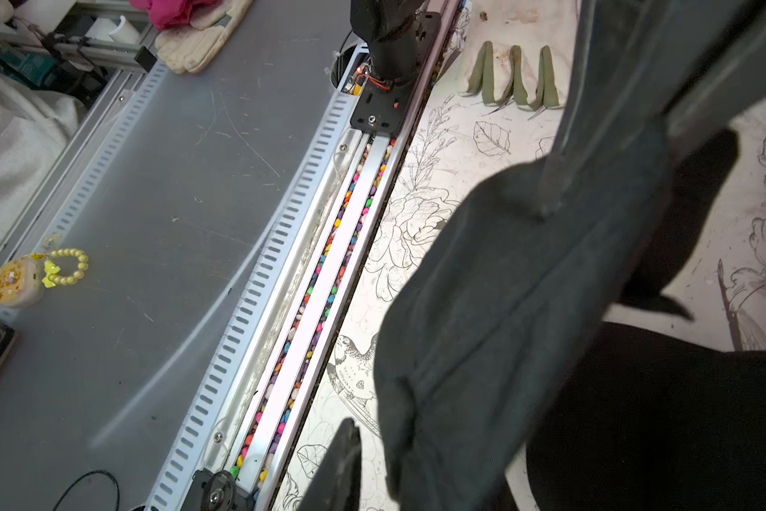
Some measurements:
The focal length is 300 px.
The black fabric at pixel (678, 441): still ahead of the fingertips after they advance 13 cm in the direction they face? Reply YES or NO. Answer: NO
Looking at the image, how far left or right of the fingertips is the black fabric at pixel (678, 441)? [centimetres] Answer: 19.7 right
